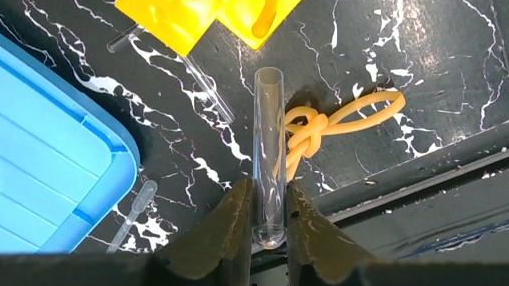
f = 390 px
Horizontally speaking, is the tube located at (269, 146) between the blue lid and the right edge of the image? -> yes
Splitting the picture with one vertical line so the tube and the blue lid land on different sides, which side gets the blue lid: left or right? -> left
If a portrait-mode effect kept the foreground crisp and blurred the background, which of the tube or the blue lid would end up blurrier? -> the blue lid
